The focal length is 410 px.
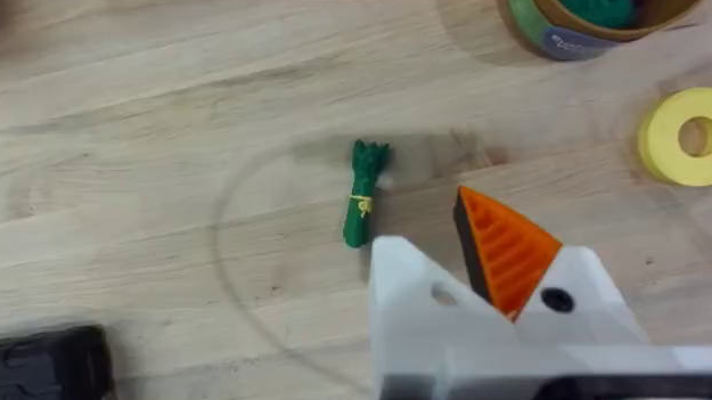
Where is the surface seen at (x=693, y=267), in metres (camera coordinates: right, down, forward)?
(0.320, 0.064, 0.395)

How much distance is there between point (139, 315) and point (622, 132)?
51.3cm

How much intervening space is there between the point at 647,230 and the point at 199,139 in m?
0.452

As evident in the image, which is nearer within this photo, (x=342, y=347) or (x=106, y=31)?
(x=342, y=347)

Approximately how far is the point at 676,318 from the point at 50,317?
615 mm

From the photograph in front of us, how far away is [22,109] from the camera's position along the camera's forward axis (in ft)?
1.447

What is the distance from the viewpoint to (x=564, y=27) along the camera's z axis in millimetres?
347

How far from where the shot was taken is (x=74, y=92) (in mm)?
440

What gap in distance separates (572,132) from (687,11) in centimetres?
12.5

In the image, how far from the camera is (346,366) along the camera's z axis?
1.319ft

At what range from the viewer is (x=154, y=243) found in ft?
1.386

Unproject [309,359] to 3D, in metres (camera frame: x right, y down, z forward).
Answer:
(-0.046, 0.156, 0.404)

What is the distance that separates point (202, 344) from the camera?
1.347ft

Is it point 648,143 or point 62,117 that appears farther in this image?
point 62,117

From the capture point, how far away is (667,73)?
0.411m

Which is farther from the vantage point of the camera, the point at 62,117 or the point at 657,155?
the point at 62,117

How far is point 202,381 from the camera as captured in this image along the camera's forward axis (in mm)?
408

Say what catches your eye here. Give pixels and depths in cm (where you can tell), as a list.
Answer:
- holder [598, 19]
- green vegetable [362, 192]: 39.8 cm
